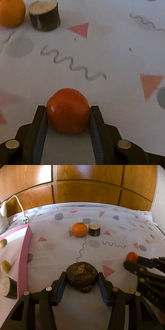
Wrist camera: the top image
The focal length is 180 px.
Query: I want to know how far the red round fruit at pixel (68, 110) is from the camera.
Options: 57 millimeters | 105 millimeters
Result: 105 millimeters
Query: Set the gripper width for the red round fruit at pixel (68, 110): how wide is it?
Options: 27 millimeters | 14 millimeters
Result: 27 millimeters
